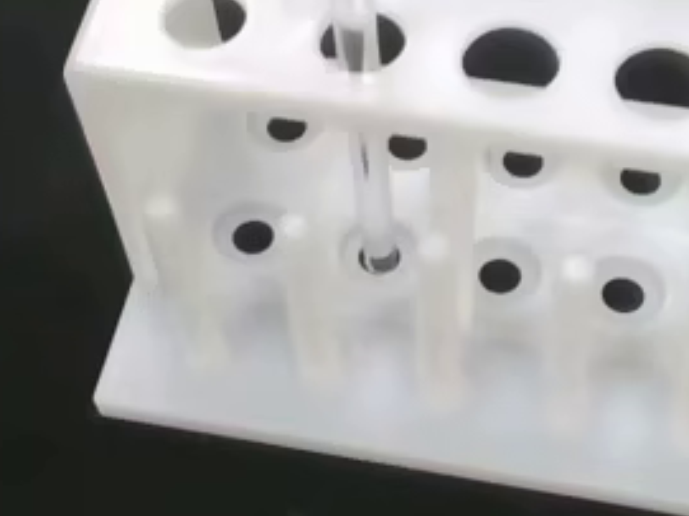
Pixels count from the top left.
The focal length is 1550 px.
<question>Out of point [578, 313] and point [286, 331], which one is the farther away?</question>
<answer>point [286, 331]</answer>
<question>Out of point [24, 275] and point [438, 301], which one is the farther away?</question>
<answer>point [24, 275]</answer>
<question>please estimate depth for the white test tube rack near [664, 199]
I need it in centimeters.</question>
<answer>36.4 centimetres</answer>
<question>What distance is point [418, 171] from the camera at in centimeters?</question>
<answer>37.3 centimetres</answer>
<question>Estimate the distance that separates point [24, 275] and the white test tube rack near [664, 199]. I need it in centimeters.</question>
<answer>15.2 centimetres</answer>
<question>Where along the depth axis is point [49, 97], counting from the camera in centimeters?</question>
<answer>39.5 centimetres</answer>
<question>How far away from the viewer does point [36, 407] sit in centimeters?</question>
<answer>35.3 centimetres</answer>
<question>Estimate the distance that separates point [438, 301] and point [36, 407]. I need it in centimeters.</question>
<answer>10.4 centimetres</answer>
